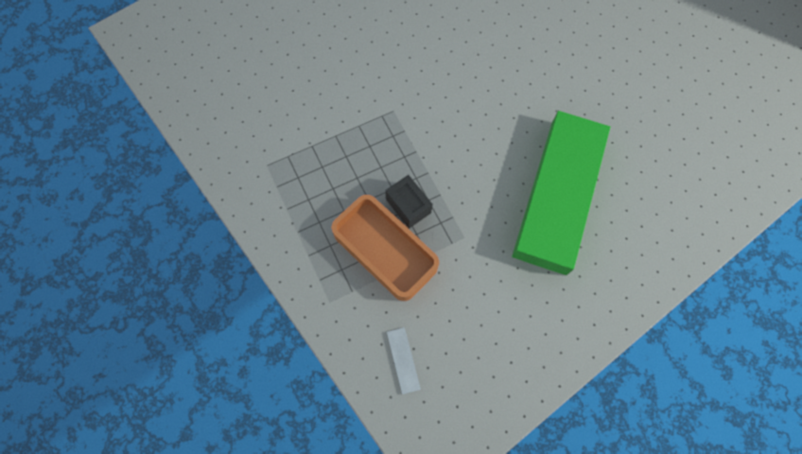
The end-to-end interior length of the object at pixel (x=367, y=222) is 6 inches.
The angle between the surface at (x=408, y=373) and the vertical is 90 deg.
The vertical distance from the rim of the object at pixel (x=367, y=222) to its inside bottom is 1 inch.
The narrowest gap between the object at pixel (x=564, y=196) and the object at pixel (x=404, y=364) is 8 inches.
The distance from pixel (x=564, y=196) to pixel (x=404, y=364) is 14 inches.
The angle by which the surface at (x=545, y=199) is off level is 0 deg.
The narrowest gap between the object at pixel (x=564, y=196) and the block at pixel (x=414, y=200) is 6 inches.
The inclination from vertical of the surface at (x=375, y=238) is 90 deg.
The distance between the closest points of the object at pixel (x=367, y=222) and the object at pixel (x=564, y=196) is 5 inches.
